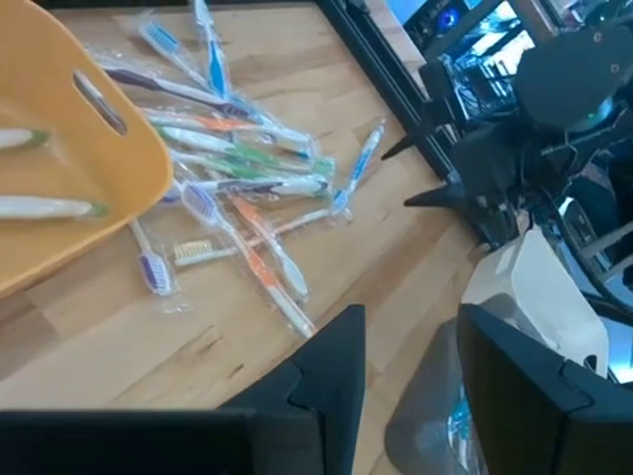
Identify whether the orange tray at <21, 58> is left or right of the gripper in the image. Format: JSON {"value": "left"}
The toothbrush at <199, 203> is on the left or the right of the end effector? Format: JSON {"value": "left"}
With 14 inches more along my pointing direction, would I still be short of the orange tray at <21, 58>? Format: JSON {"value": false}
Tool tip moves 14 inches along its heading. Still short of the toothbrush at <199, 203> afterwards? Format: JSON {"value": false}
